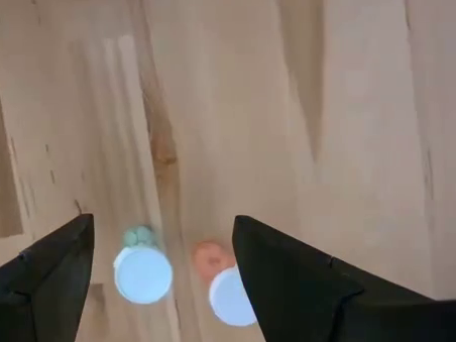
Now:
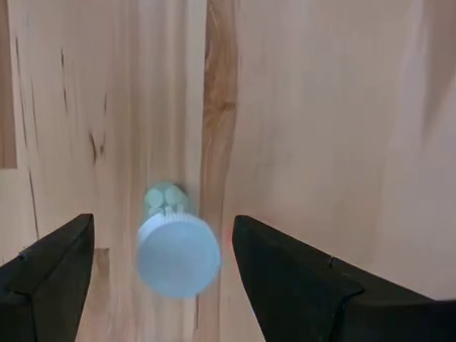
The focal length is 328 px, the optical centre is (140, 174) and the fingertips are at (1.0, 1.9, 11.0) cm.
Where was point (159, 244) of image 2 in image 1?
[132, 268]
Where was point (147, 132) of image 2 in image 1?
[116, 189]
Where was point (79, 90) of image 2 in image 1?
[62, 168]
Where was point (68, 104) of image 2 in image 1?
[55, 180]
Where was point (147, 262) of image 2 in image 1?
[127, 282]
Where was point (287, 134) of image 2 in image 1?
[217, 175]
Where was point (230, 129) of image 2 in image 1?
[176, 178]
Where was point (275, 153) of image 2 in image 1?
[213, 191]
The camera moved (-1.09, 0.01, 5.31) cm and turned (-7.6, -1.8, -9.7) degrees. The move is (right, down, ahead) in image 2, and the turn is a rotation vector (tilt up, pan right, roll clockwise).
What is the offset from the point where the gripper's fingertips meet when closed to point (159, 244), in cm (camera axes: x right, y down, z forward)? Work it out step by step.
In image 1: (132, 268)
Lens distortion: small
Corrected for the turn = (132, 268) rotated by (7.6, 1.8, 9.7) degrees = (131, 221)
Disparity in x = 131 - 159 = -28 px
Pixels from centre = 131 - 140 = -9 px
Depth = (focal length * move right - pixels from centre * move ahead) / disparity = (328 * (-1.09) - (-9) * 5.31) / (-28) = (-357.52 - (-47.79)) / (-28) = -309.73 / (-28) = 11.1 cm
Right of the camera = (x - centre x) * depth / focal length = (159 - 140) * 11.1 / 328 = 0.6 cm
Down from the camera = (y - centre y) * depth / focal length = (244 - 174) * 11.1 / 328 = 2.4 cm
From the fingertips = (right, down, depth) - fingertips = (0.6, 2.4, 11.1) - (1.0, 1.9, 11.0) = (-0.4, 0.5, 0.1) cm
Between the fingers? yes
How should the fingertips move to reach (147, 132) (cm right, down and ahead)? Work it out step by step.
In image 1: (116, 189)
Lens distortion: small
Corrected for the turn = (116, 189) rotated by (7.6, 1.8, 9.7) degrees = (128, 142)
Disparity in x = 128 - 147 = -19 px
Pixels from centre = 128 - 140 = -12 px
Depth = (focal length * move right - pixels from centre * move ahead) / disparity = (328 * (-1.09) - (-12) * 5.31) / (-19) = (-357.52 - (-63.72)) / (-19) = -293.8 / (-19) = 15.5 cm
Right of the camera = (x - centre x) * depth / focal length = (147 - 140) * 15.5 / 328 = 0.3 cm
Down from the camera = (y - centre y) * depth / focal length = (132 - 174) * 15.5 / 328 = -2.0 cm
From the fingertips = (right, down, depth) - fingertips = (0.3, -2.0, 15.5) - (1.0, 1.9, 11.0) = (-0.7, -3.9, 4.5) cm
Between the fingers? no
